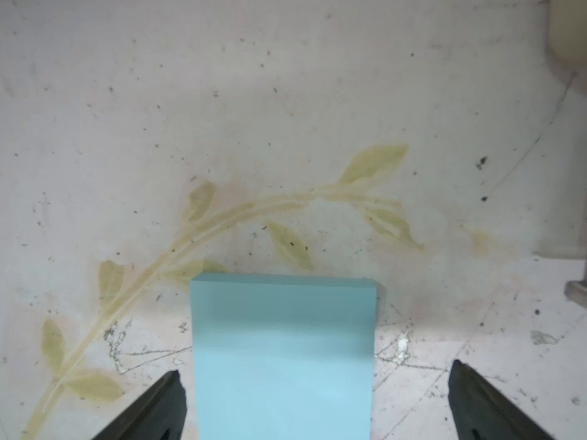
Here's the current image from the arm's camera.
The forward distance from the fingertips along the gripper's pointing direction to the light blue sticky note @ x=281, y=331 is 2 centimetres.
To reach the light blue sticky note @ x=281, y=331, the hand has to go left.
